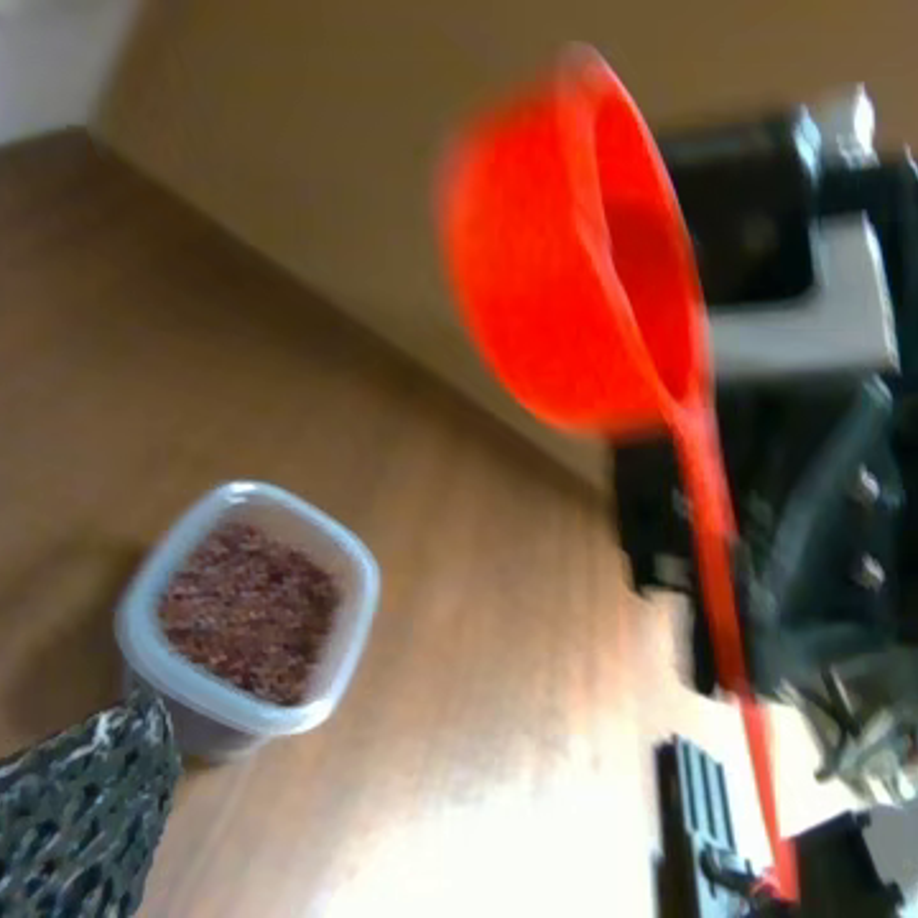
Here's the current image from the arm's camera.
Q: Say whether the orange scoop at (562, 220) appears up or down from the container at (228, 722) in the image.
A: Up
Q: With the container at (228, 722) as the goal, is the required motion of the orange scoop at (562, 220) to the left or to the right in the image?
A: Left
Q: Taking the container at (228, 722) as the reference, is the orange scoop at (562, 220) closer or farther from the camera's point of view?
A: Closer
